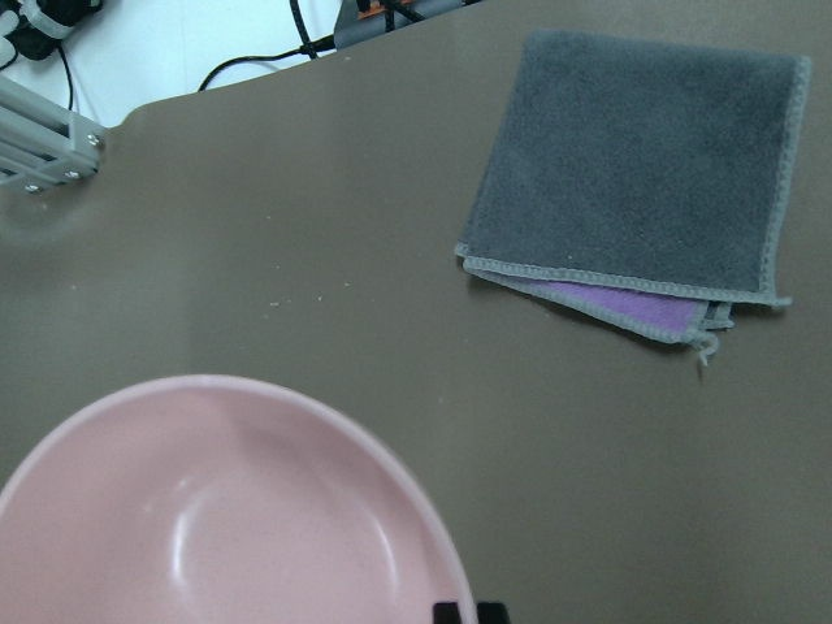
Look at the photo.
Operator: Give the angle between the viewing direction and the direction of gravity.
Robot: 21°
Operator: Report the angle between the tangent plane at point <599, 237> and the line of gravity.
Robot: 88°
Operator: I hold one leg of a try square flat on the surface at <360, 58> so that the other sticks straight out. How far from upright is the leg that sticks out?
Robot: 0°
